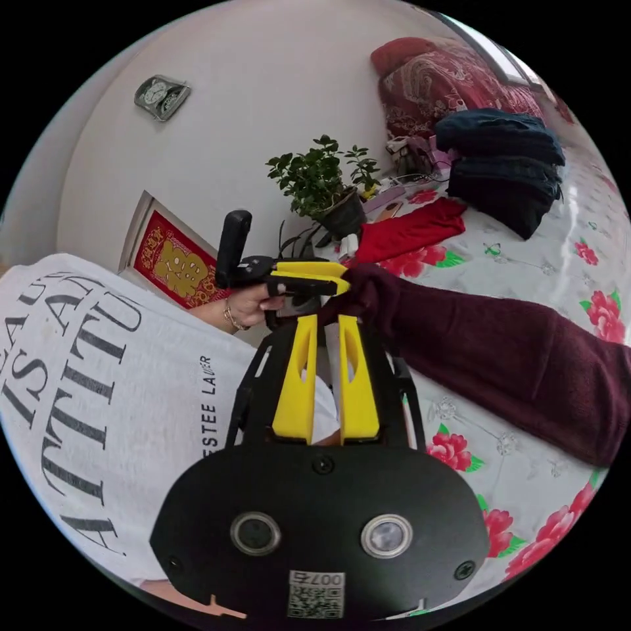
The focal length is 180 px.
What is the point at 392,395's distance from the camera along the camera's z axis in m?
0.069

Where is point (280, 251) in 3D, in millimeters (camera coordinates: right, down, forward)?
(-184, -392, 992)

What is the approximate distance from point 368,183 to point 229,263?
2.237 feet

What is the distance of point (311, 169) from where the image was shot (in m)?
0.545

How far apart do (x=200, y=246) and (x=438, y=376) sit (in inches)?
57.35

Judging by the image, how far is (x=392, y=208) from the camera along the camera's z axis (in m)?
0.687

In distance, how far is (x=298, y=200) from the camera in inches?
22.96

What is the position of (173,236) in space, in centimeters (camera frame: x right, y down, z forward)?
(-96.5, -58.3, 97.8)

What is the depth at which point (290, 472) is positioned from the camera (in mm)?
42

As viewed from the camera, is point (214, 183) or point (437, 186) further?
point (214, 183)

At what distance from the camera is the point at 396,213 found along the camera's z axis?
0.647 meters

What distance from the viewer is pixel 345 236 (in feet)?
2.369

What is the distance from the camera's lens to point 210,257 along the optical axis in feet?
3.824

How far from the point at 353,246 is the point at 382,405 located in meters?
0.677

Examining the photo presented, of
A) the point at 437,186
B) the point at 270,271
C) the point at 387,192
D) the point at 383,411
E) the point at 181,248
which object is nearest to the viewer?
the point at 383,411

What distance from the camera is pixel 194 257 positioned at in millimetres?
1126

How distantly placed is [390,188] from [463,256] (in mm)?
597

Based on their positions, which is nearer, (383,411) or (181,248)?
(383,411)

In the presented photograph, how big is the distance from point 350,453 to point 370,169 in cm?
83.3

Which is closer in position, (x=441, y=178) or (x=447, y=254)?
(x=447, y=254)

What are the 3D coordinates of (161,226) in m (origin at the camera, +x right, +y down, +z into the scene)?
(-1.031, -0.641, 0.900)

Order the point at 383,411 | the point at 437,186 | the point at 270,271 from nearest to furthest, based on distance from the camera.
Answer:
the point at 383,411 → the point at 270,271 → the point at 437,186

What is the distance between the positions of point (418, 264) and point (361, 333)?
0.452 meters
